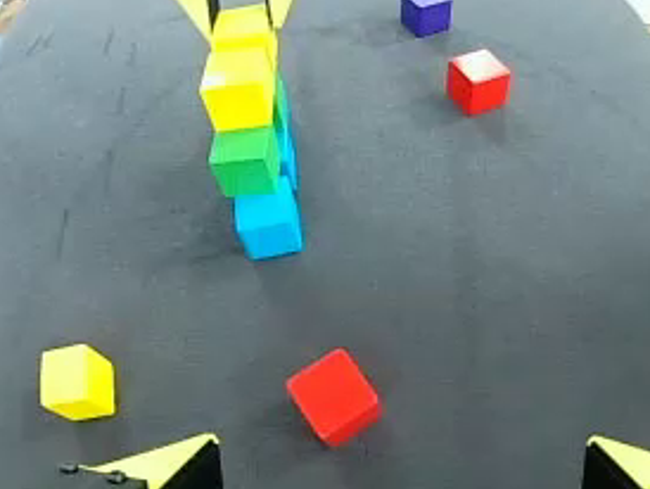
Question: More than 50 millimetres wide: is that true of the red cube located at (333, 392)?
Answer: Nope.

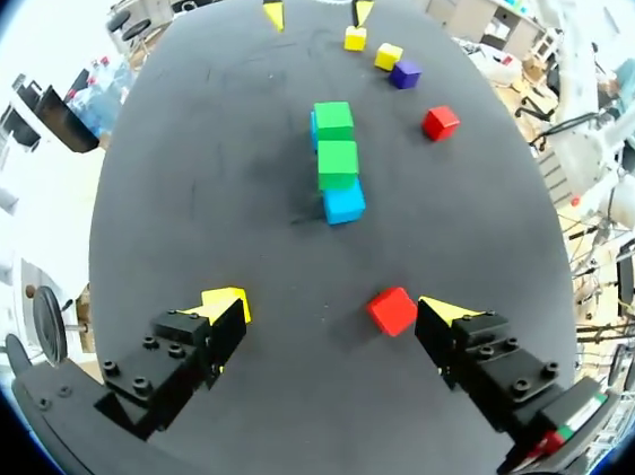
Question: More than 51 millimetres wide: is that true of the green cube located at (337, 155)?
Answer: Nope.

